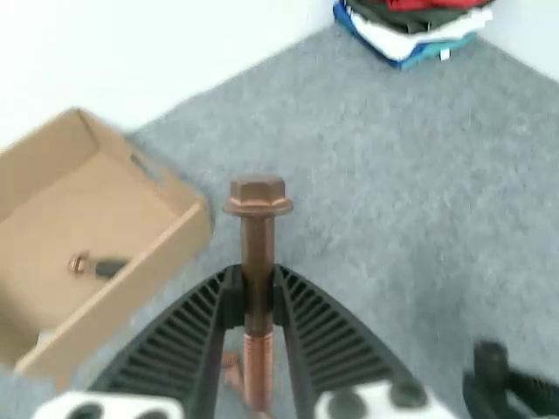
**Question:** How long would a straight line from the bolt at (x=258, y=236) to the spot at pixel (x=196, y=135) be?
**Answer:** ~379 millimeters

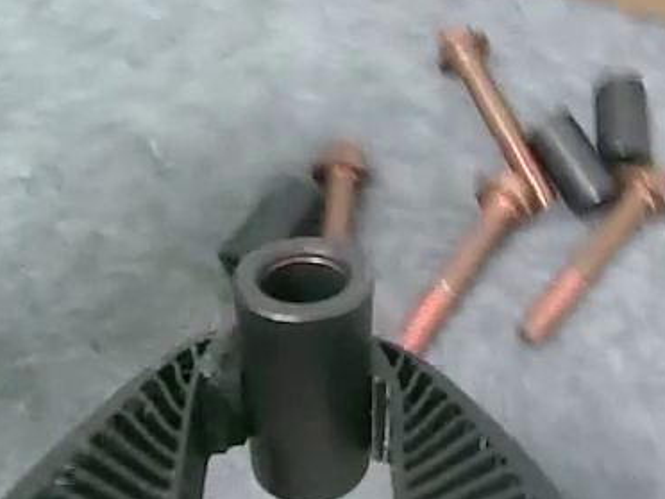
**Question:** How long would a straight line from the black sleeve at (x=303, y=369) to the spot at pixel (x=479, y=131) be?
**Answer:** ~195 millimeters

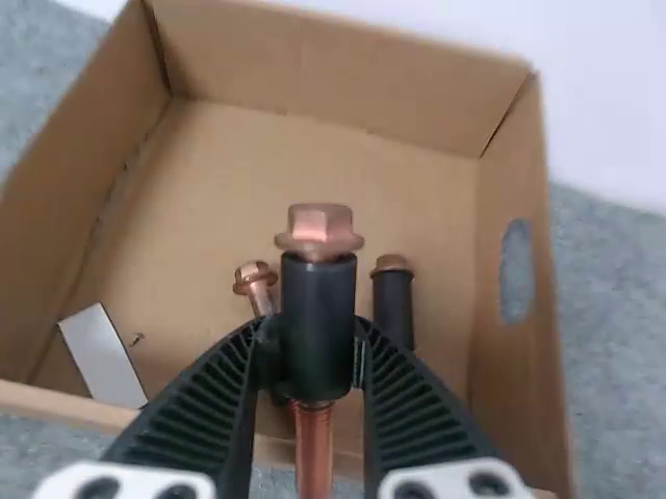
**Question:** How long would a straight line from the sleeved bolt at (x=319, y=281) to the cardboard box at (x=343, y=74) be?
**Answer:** ~163 millimeters

